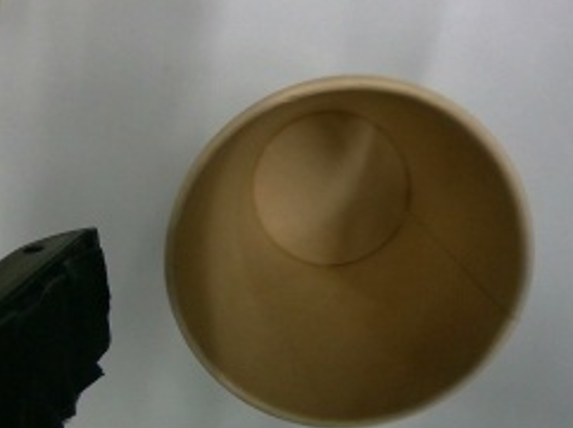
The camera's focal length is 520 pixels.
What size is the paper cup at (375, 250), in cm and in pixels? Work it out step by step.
Physical size ≈ 7.1 cm
Endpoints: (169, 250), (529, 250)
Size in pixels = 529 - 169 = 360 px
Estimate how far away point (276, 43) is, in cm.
16.4
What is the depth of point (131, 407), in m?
0.203
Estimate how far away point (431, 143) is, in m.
0.133
